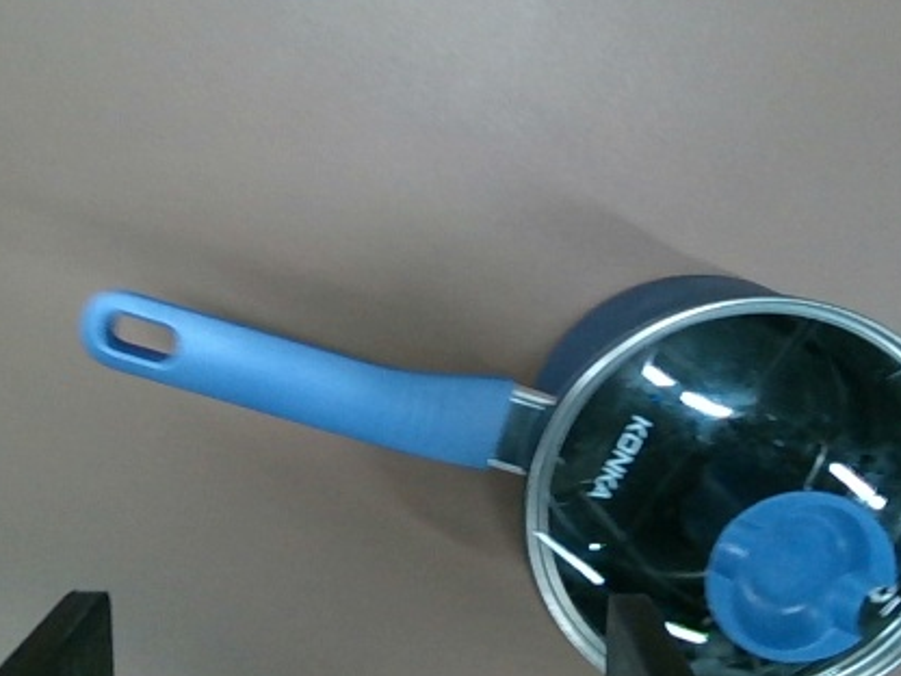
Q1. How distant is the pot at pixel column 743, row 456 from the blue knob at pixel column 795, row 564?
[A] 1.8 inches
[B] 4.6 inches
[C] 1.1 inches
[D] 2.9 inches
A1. [A]

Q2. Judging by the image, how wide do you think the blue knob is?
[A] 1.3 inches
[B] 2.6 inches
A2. [B]

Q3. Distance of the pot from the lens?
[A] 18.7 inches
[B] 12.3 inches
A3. [B]

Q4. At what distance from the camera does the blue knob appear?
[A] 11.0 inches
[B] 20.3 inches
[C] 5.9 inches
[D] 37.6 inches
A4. [A]

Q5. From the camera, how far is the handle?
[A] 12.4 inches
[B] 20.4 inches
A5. [A]

